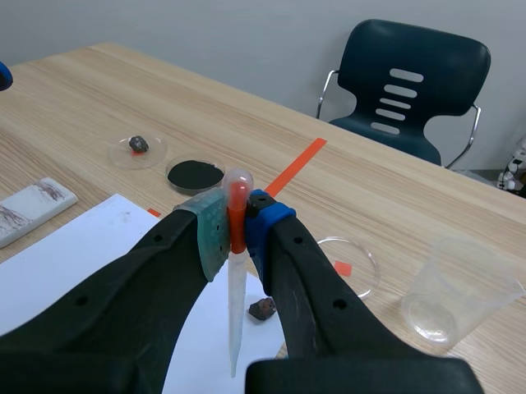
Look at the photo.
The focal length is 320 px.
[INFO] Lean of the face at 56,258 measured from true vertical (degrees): 89
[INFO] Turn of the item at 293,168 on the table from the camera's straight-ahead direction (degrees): 28
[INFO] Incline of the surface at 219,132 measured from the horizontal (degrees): 0
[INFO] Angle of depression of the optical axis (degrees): 43
